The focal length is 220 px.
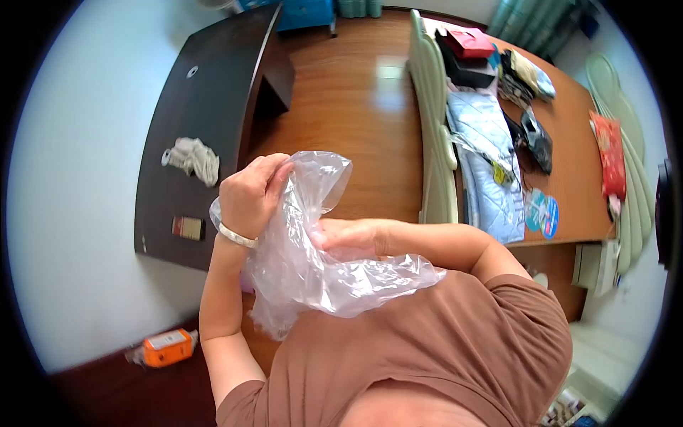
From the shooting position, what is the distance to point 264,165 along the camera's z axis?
24.7cm

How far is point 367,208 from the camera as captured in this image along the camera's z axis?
51.59 inches

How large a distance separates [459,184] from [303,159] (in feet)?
2.61

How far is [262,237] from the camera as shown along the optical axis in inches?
11.48

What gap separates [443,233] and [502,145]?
29.09 inches

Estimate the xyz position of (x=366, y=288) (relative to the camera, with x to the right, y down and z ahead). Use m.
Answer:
(0.022, 0.066, 0.189)

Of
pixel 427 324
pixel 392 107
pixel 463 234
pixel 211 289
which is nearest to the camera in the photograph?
pixel 427 324

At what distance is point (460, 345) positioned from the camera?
15.8cm

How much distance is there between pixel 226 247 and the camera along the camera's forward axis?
10.11 inches

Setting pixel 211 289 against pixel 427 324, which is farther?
pixel 211 289

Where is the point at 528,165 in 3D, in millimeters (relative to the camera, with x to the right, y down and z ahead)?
(1002, -265, 822)

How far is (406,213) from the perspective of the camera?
51.47 inches

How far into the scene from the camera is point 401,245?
314mm

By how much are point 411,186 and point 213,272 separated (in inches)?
50.13

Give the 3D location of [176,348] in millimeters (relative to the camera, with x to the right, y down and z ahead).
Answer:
(-840, 677, 704)

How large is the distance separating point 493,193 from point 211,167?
1.04m

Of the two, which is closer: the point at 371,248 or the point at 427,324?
the point at 427,324

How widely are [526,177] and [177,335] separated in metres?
2.01

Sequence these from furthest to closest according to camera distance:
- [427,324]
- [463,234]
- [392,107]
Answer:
[392,107], [463,234], [427,324]

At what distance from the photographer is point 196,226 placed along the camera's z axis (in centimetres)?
66.4

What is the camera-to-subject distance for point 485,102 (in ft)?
2.48

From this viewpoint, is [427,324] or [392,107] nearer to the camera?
[427,324]

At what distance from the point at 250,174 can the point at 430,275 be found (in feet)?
0.75
